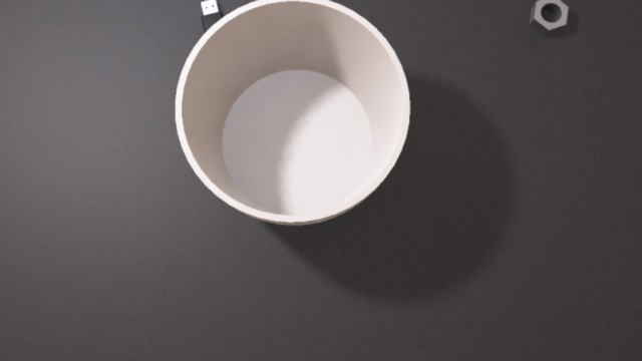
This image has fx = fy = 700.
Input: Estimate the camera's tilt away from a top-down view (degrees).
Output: 10 deg.
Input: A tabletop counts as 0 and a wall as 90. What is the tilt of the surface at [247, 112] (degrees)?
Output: 0 deg.
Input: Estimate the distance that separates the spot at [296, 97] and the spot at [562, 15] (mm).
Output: 222 mm.
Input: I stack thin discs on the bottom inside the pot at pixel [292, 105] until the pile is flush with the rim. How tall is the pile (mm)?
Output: 102 mm.
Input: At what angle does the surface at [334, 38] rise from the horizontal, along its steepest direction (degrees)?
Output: 84 deg.
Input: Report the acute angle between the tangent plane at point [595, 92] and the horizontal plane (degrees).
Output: 0 deg.
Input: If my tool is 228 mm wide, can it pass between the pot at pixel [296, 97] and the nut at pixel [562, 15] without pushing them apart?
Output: Nope.
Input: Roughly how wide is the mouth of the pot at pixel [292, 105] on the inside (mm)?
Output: 142 mm.
